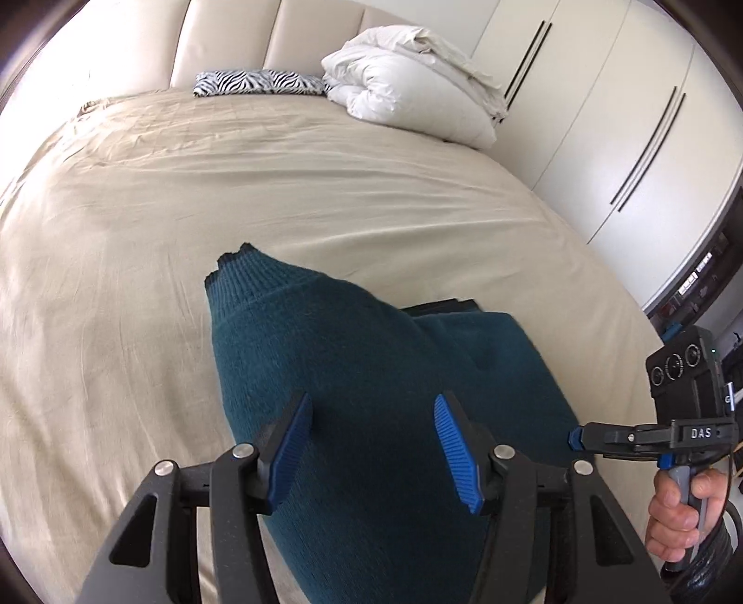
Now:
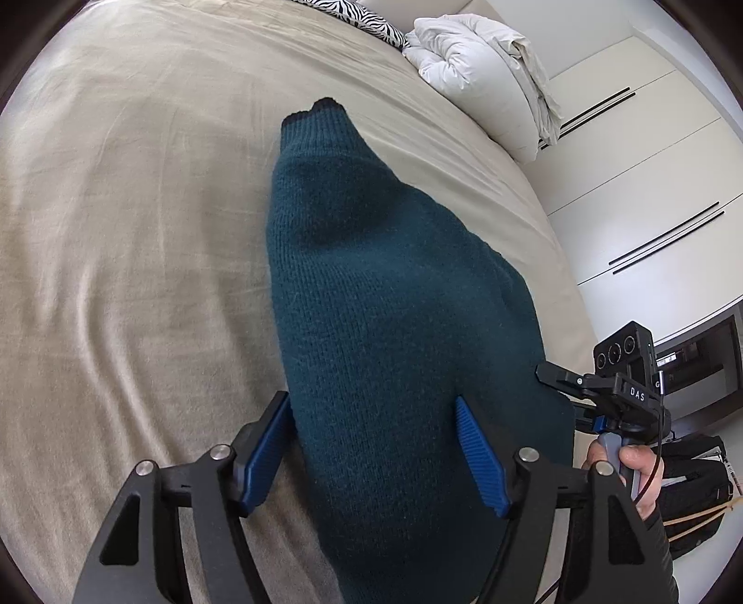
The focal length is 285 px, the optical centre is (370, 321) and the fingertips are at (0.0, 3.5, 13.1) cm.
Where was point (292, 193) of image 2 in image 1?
[227, 363]
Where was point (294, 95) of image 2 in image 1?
[209, 245]
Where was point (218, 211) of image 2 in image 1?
[181, 409]
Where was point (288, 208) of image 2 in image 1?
[229, 379]
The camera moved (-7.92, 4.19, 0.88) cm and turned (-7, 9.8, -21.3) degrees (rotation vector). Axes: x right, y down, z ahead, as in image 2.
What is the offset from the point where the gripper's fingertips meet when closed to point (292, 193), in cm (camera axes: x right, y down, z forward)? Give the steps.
Same point in image 1: (227, 363)
Lens distortion: too large to triangulate
Depth by eye ≈ 12.4 cm
Right of the camera ≈ -3.8 cm
Down from the camera ≈ -6.2 cm
Offset = (right, down, depth) − fingertips = (-3.8, -6.2, 12.4) − (0.0, 3.5, 13.1) = (-3.8, -9.7, -0.7) cm
Between the fingers? no
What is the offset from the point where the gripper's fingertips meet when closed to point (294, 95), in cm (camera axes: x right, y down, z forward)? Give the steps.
Same point in image 1: (209, 245)
Lens distortion: significant, but it mostly cancels in the depth
With the camera's turn undone = (209, 245) rotated by (7, -9.8, 21.3) degrees = (181, 121)
Shift in x = 181 − 294 = -113 px
Pixels from centre = 181 − 370 = -189 px
Depth = (focal length × move right − pixels from centre × move ahead) ÷ shift = (285 × (-7.92) − (-189) × 0.88) ÷ (-113) = (-2257.2 − (-166.32)) ÷ (-113) = -2090.88 ÷ (-113) = 18.5 cm
Right of the camera ≈ -6.7 cm
Down from the camera ≈ -19.8 cm
Offset = (right, down, depth) − fingertips = (-6.7, -19.8, 18.5) − (0.0, 3.5, 13.1) = (-6.7, -23.3, 5.4) cm
Between the fingers? no
